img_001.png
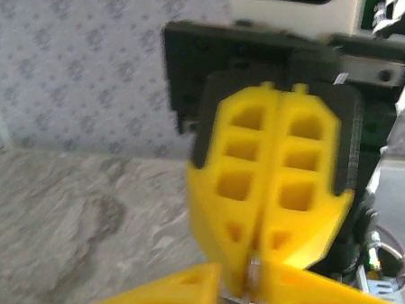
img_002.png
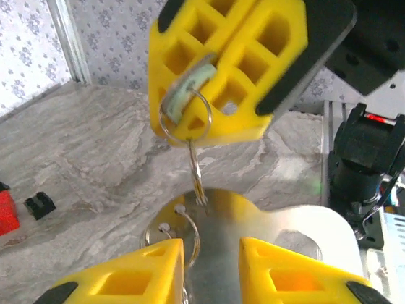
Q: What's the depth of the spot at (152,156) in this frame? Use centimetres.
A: 54.3
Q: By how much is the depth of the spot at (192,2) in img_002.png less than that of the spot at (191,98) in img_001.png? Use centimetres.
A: 6.9
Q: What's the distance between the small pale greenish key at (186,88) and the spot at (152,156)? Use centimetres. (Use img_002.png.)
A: 46.3
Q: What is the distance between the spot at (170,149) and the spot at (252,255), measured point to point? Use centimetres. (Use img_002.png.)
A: 49.1
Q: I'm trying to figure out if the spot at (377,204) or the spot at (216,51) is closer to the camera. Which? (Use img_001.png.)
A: spot at (216,51)
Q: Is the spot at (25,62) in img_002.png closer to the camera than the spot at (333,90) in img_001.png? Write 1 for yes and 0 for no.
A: 0
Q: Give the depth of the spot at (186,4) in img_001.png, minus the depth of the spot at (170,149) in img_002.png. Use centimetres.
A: 11.0
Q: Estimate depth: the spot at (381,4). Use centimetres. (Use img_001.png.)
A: 21.4
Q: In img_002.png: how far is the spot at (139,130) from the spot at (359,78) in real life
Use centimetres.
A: 53.2
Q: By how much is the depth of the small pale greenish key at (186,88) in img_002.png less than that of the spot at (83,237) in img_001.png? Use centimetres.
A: 48.0
